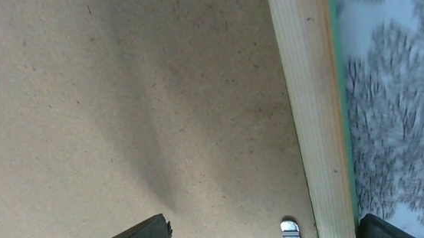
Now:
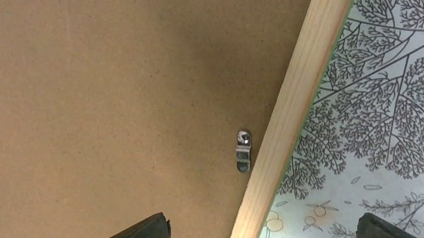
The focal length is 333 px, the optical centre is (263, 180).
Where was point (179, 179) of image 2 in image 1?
[191, 208]
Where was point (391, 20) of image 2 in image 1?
out of view
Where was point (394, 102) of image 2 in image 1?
out of view
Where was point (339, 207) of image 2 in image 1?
out of view
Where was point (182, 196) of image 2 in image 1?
[194, 223]
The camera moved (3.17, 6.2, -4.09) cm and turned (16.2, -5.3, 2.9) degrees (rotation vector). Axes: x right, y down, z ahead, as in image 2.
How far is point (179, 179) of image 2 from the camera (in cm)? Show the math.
Same point in image 1: (191, 208)
Lens distortion: small
With the camera's turn undone = (191, 208) rotated by (-16.2, 5.3, -2.9) degrees = (223, 310)
Shift in y = 310 - 179 = 131 px
Pixels from centre = 310 - 180 = 130 px
Depth = (focal length * move down - pixels from centre * move ahead) / shift = (333 * 6.2 - 130 * (-4.09)) / 131 = (2064.6 - (-531.7)) / 131 = 2596.3 / 131 = 19.8 cm
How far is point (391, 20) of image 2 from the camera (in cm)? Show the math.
Same point in image 1: out of view, so can't triangulate
Depth ~ 14.4 cm
